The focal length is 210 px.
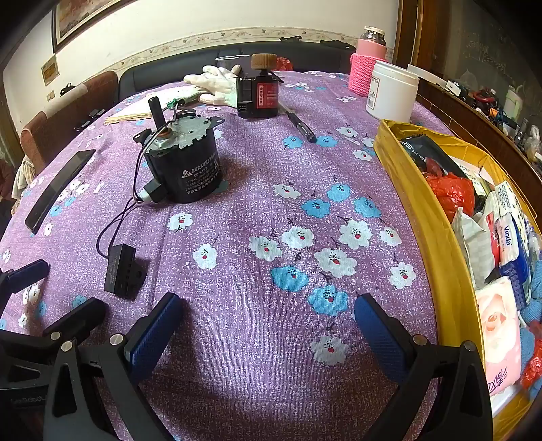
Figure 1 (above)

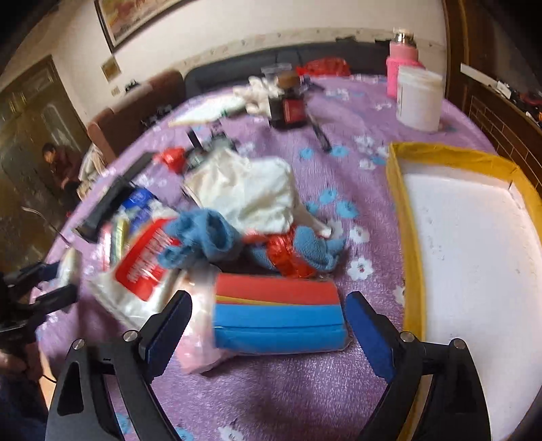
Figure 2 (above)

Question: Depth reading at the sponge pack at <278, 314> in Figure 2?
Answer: 11.6 cm

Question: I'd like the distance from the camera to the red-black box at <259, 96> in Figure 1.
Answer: 22.0 cm

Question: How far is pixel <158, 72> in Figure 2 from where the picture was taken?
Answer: 137.2 cm

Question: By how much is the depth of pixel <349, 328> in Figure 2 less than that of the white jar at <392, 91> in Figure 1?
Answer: 10.4 cm

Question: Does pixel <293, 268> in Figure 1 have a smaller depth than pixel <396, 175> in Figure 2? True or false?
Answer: True

